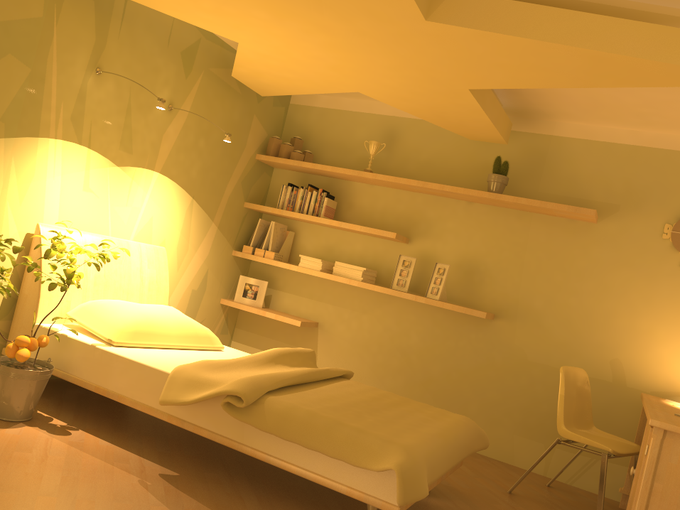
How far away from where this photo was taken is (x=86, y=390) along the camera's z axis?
365 cm

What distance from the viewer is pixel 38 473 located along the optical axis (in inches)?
94.5

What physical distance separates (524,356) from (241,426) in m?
2.37

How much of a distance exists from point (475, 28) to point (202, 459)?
2305mm

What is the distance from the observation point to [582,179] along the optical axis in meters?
4.33

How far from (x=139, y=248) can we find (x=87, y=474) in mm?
1804

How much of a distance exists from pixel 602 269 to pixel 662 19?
1898mm

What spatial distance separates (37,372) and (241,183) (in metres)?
2.47

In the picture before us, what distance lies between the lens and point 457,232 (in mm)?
4646

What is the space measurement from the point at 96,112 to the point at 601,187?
3.25 m

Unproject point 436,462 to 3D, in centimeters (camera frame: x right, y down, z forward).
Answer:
(39, 84, 256)

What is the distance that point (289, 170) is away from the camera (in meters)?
5.30

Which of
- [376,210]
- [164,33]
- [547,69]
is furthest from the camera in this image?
[376,210]

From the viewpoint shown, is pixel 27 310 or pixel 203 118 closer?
pixel 27 310

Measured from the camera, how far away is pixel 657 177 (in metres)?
4.14

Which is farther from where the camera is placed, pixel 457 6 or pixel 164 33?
pixel 164 33

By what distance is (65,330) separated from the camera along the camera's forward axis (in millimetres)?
3262

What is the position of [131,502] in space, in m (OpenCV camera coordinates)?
(-0.78, 0.92, 2.34)

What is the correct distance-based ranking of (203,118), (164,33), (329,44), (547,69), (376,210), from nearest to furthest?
1. (547,69)
2. (329,44)
3. (164,33)
4. (203,118)
5. (376,210)

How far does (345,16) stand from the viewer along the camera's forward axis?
2882mm

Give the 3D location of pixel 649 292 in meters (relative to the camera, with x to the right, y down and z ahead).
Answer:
(2.01, 0.24, 4.08)

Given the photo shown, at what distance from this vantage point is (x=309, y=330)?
5.05 m

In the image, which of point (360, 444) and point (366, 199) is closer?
point (360, 444)
